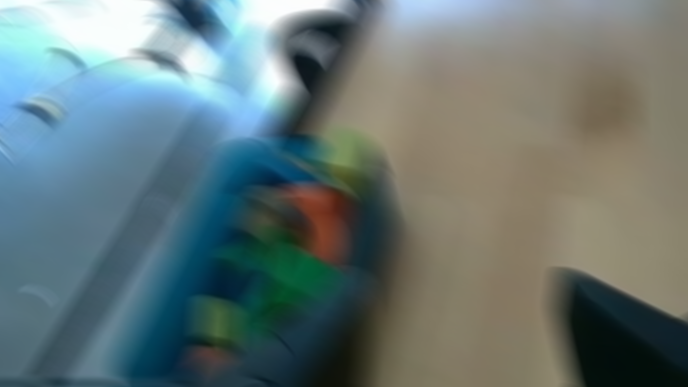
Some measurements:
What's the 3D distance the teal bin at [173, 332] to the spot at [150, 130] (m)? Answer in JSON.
{"value_m": 2.239}
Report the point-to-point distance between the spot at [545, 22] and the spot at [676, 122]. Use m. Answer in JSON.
{"value_m": 0.177}
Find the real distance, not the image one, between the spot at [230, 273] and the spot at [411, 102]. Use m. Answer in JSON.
{"value_m": 0.220}
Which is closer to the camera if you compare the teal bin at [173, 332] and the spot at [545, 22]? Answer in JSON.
{"value": "teal bin at [173, 332]"}
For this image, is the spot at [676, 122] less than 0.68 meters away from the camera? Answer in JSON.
{"value": true}
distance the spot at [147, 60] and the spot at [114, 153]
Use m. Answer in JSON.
{"value_m": 0.719}
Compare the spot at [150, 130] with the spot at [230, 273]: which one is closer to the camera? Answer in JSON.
{"value": "spot at [230, 273]"}
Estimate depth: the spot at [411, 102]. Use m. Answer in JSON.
{"value_m": 0.460}
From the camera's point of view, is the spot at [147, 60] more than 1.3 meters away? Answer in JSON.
{"value": true}
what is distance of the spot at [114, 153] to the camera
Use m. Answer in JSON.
{"value_m": 2.383}
